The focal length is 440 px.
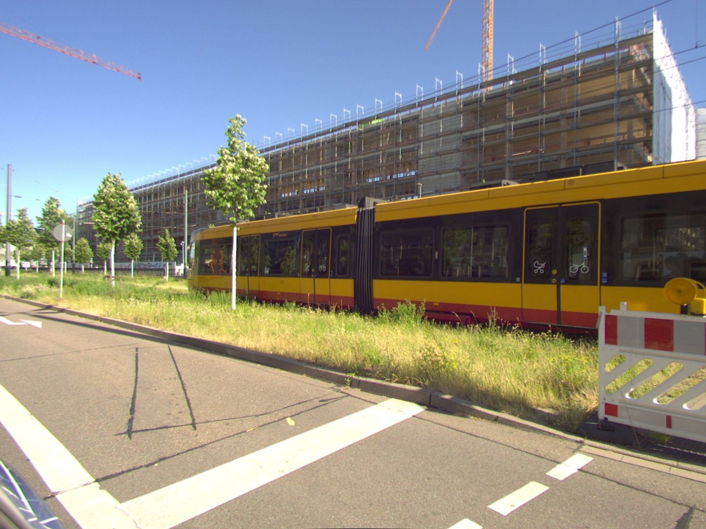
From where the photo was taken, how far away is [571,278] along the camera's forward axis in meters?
8.46

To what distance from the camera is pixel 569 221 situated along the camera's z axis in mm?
8606

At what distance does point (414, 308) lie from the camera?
393 inches

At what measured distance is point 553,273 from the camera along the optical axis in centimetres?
876

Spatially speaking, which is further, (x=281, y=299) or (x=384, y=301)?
(x=281, y=299)

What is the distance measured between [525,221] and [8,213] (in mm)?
42944

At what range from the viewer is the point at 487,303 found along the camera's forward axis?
9.80 meters

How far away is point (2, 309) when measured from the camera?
48.6 ft

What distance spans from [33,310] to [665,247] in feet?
55.3

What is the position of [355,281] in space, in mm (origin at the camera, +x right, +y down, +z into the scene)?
(77, 474, 12856)

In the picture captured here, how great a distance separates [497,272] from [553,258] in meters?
1.41

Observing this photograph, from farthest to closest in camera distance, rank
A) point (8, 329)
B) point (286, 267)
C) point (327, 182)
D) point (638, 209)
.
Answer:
1. point (327, 182)
2. point (286, 267)
3. point (8, 329)
4. point (638, 209)

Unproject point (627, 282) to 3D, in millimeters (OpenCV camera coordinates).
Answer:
(4942, 318, 7819)

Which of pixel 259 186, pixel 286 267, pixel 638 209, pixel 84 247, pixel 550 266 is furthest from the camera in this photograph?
pixel 84 247

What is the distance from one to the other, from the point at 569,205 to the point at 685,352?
3.19 m

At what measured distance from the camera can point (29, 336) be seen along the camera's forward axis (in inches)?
351

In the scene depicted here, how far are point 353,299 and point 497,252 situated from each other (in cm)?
458

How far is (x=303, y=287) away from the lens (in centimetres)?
1463

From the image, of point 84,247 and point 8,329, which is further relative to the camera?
point 84,247

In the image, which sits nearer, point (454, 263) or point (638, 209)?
point (638, 209)

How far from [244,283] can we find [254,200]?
506cm

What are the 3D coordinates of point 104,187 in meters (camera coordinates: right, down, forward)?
(-10.95, -3.32, 19.65)

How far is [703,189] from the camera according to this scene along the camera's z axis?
7.09 meters
